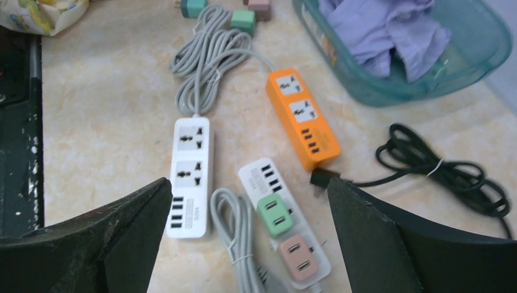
Sweeping your gaze down the frame from its upper edge, which would you notice first, the orange socket strip or the green square plug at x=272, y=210?

the orange socket strip

Which way would a fan aimed from the green square plug at the white USB socket block at x=187, y=224 push the air, left or right as seen by the camera?

left

Suppose someone rolled the orange socket strip directly at the white USB socket block at x=187, y=224. Would it head toward the left or right of the photo?

left

Reading the photo as a north-up map, which of the orange socket strip or the white USB socket block at x=187, y=224 would you reach first when walking in from its southern edge?

the white USB socket block

